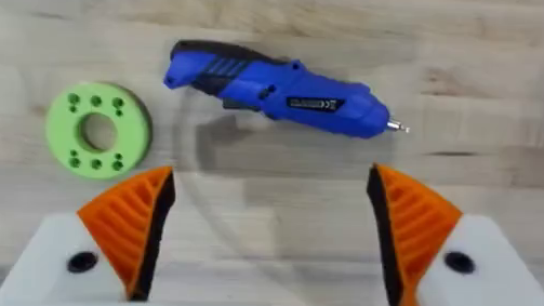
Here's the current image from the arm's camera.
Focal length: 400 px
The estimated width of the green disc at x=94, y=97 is 9.1 centimeters.
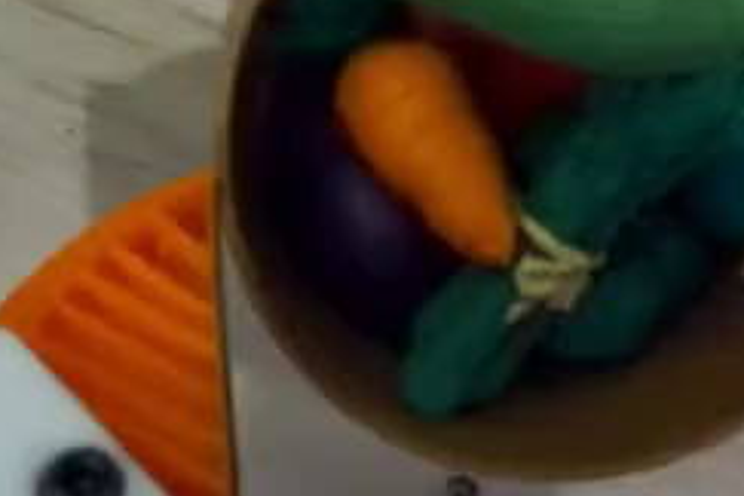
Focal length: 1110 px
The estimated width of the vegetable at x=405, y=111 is 2.3 centimeters.
